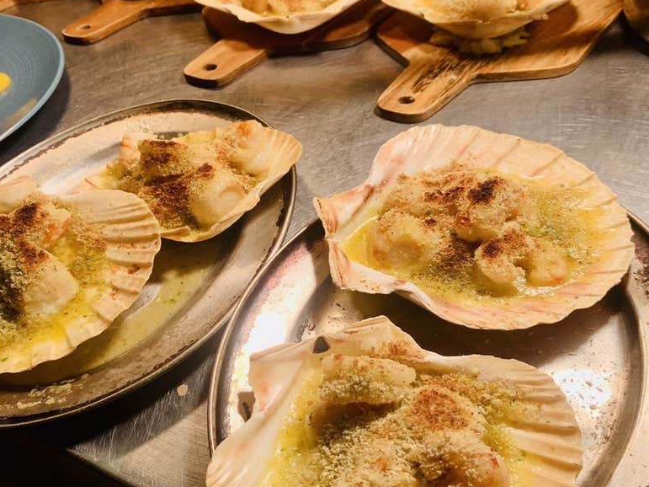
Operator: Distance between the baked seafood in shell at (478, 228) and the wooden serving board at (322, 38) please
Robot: 0.239 metres
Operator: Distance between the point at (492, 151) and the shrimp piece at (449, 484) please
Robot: 0.170 metres
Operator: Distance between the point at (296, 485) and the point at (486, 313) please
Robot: 0.098 metres
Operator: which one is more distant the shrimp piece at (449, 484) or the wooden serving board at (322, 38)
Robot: the wooden serving board
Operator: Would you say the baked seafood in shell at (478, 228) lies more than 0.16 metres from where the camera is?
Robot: yes
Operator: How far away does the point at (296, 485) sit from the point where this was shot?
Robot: 0.299 metres
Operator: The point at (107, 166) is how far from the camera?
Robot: 0.451 metres
